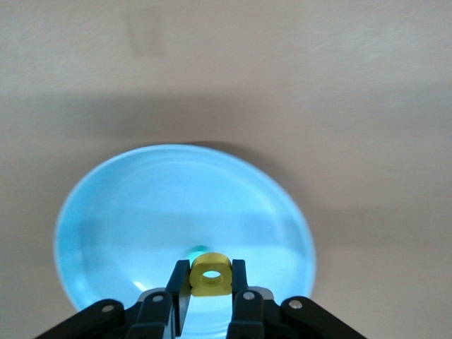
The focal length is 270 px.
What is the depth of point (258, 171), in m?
0.191
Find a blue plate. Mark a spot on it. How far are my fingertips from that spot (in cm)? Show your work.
Where the fingertips would meet: at (211, 276), depth ≈ 16.4 cm
Blue plate: at (159, 205), depth ≈ 21.7 cm
Ahead = object depth − fingertip depth = 21.7 − 16.4 = 5.3 cm
Right of the fingertips ≈ -4.4 cm
Down from the fingertips ≈ -3.6 cm
Straight-line distance = √(ahead² + right² + down²) = √(5.3² + (-4.4)² + (-3.6)²) = 7.8 cm
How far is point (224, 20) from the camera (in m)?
0.178
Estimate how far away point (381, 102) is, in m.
0.189
